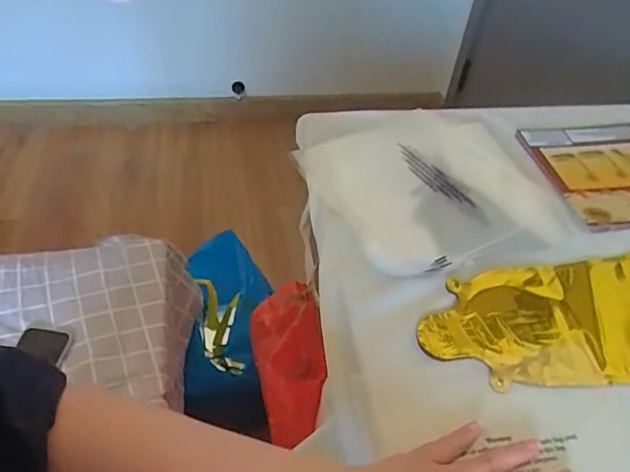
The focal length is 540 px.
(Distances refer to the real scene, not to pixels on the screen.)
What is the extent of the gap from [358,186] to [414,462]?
0.961 ft

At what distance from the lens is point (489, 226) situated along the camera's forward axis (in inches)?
20.85

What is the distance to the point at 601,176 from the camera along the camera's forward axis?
60.7cm

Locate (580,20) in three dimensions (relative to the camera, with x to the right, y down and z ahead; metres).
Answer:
(0.864, -0.700, 1.750)

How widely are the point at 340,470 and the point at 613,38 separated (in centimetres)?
186.5

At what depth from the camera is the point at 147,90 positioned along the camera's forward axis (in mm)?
2319

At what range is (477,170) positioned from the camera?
586 mm

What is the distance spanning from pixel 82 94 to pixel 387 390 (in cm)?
201.3

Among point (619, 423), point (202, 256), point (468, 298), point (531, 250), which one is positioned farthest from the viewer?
point (202, 256)

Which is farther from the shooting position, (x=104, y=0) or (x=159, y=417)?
(x=104, y=0)

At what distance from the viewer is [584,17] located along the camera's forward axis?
1743mm

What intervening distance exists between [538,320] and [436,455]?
0.16 metres

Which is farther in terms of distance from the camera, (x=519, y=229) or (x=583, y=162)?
(x=583, y=162)

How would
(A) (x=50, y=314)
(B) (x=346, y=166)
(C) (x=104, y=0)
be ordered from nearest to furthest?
(B) (x=346, y=166)
(A) (x=50, y=314)
(C) (x=104, y=0)

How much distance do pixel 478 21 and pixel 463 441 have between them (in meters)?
1.76

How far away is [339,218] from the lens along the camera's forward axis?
53.0 centimetres

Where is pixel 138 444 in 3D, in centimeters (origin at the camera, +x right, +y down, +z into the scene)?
(-10.8, 12.7, 32.9)

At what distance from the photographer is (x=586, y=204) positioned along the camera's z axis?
568 mm

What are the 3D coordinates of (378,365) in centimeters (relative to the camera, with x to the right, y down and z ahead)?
(4.9, 10.0, 41.6)

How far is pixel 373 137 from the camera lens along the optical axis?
0.62m

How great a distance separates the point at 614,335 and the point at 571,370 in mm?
68

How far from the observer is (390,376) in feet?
1.35

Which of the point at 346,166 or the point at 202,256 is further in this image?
the point at 202,256
